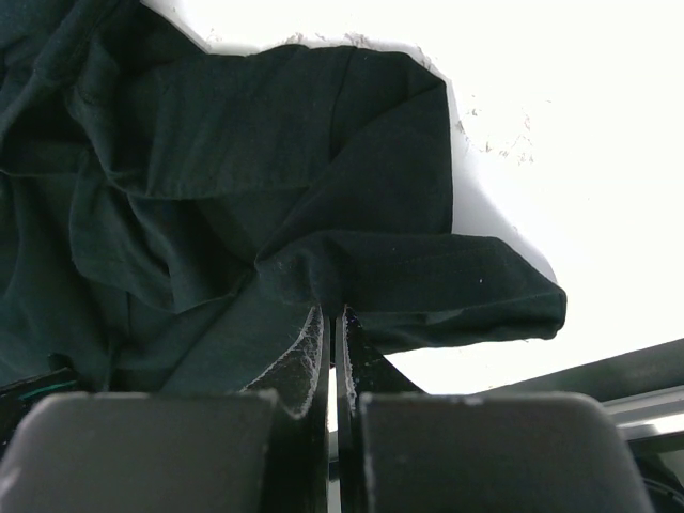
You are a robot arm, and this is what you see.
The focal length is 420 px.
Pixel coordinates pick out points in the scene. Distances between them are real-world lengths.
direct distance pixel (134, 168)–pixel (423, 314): 7 inches
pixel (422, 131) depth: 7 inches
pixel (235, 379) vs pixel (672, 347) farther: pixel (235, 379)
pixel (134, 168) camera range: 8 inches
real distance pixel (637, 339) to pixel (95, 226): 12 inches
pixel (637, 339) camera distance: 8 inches
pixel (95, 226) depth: 10 inches
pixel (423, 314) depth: 8 inches
